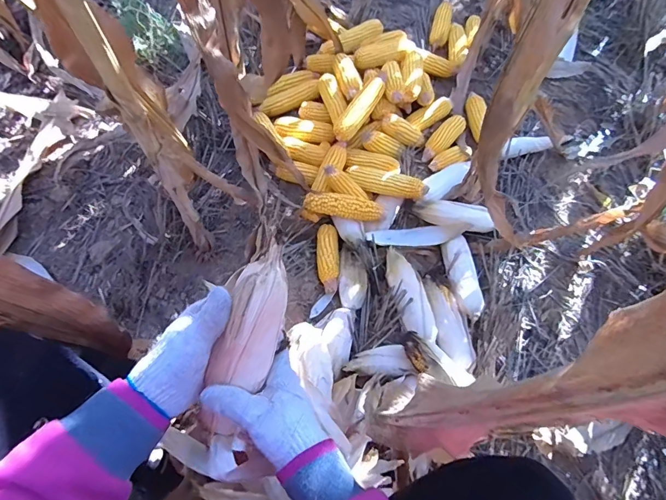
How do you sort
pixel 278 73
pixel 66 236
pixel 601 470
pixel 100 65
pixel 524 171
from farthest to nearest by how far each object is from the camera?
pixel 524 171 > pixel 66 236 > pixel 601 470 > pixel 278 73 > pixel 100 65

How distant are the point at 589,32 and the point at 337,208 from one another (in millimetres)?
1059

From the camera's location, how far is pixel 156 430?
1.240 ft

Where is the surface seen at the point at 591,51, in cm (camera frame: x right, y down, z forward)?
(80.6, -62.0, 123.3)

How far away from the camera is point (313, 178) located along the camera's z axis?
96.7 cm

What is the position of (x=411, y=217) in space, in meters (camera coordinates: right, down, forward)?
(0.192, -0.080, 0.966)

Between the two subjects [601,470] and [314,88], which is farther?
[314,88]

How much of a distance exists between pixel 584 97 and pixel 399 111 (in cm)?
55.0

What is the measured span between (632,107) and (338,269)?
0.923 metres

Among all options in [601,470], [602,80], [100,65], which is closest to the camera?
[100,65]

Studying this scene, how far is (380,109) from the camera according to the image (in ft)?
3.354

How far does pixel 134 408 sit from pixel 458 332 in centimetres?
62.0

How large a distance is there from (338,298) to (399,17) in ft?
3.395

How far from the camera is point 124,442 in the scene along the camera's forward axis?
1.158 feet

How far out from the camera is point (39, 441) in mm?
318

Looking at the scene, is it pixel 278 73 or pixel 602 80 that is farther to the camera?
pixel 602 80

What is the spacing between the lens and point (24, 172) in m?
0.900

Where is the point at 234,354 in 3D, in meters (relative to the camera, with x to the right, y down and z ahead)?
(-0.092, 0.098, 0.369)

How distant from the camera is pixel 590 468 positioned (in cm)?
71.8

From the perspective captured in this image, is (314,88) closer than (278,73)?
No

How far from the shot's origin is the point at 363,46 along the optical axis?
43.99 inches

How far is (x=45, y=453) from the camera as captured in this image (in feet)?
1.018

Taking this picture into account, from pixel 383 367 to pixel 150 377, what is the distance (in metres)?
0.491
